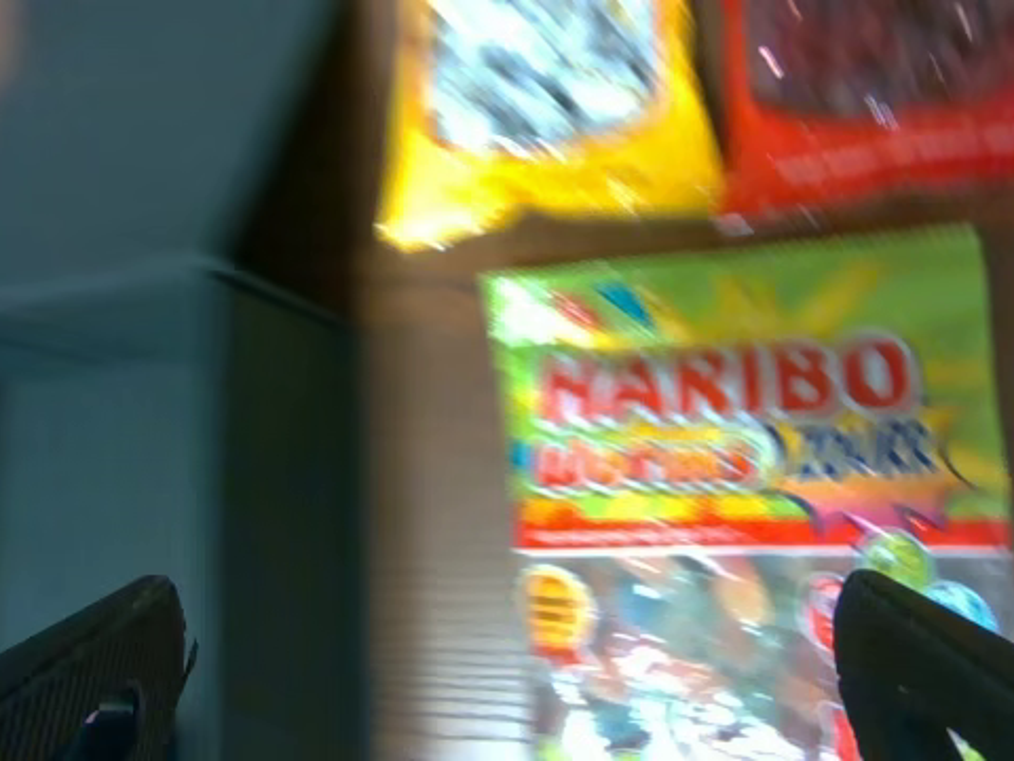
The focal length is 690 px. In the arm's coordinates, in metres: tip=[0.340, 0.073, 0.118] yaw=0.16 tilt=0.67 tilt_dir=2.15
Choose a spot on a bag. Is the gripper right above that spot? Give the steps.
Bag: at (755, 442)
Spot straight below the gripper: (616, 560)
Offset right in the image ≈ 0.040 m
Offset up in the image ≈ 0.033 m
Image right, in the arm's axes = (cos(yaw), sin(yaw)) = (cos(0.16), sin(0.16)) = (0.987, 0.159)
Image up, in the arm's axes = (-sin(yaw), cos(yaw)) = (-0.159, 0.987)
Move = offset right · image right + offset up · image up = 0.040 · (0.987, 0.159) + 0.033 · (-0.159, 0.987) = (0.034, 0.039) m
New position = tip + move = (0.340, 0.073) + (0.034, 0.039) = (0.374, 0.112) m
Length of the move = √(0.034² + 0.039²) = 0.052 m
Lined up (within 0.02 m)? 0.052 ≥ 0.02, so no
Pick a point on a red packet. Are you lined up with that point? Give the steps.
Red packet: at (900, 94)
Spot straight below the gripper: (616, 560)
Offset right in the image ≈ 0.082 m
Offset up in the image ≈ 0.127 m
Image right, in the arm's axes = (cos(yaw), sin(yaw)) = (cos(0.16), sin(0.16)) = (0.987, 0.159)
Image up, in the arm's axes = (-sin(yaw), cos(yaw)) = (-0.159, 0.987)
Move = offset right · image right + offset up · image up = 0.082 · (0.987, 0.159) + 0.127 · (-0.159, 0.987) = (0.061, 0.138) m
New position = tip + move = (0.340, 0.073) + (0.061, 0.138) = (0.401, 0.211) m
Length of the move = √(0.061² + 0.138²) = 0.151 m
Lined up (within 0.02 m)? 0.151 ≥ 0.02, so no
